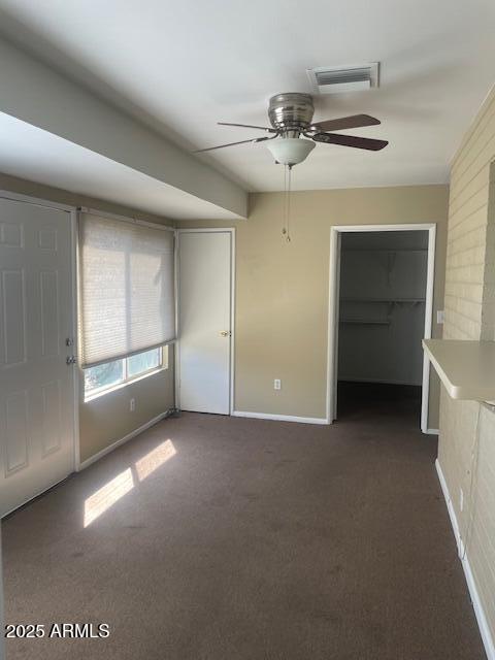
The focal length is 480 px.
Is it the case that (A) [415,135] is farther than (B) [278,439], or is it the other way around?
(B) [278,439]

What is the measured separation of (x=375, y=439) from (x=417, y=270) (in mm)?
3056

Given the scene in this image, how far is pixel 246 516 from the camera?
3.16 m

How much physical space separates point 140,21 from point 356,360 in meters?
6.00

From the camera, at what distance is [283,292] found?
511 centimetres

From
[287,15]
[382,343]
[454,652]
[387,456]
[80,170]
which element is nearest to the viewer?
[287,15]

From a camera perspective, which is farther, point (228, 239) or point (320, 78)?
point (228, 239)

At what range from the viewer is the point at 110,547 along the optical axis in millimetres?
2785

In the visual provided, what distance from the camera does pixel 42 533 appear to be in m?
2.92

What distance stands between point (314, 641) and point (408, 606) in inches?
20.9

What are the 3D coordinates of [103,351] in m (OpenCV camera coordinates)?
(-1.22, 0.18, 4.06)

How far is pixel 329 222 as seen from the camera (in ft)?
16.1

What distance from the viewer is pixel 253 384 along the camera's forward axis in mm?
5301

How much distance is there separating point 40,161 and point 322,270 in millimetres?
3027

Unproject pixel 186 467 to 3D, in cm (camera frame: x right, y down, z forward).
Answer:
(-50, 113, 395)

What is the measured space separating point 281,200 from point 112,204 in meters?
1.76

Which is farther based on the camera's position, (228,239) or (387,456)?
(228,239)

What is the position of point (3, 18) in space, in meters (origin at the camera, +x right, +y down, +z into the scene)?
(-0.87, -1.11, 1.71)

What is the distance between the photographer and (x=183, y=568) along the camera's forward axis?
2598mm

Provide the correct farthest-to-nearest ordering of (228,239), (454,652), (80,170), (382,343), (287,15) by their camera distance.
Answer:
(382,343)
(228,239)
(80,170)
(454,652)
(287,15)

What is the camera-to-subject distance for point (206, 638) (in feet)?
6.93

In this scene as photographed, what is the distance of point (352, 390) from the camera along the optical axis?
662cm

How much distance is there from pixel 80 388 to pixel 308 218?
2777 mm
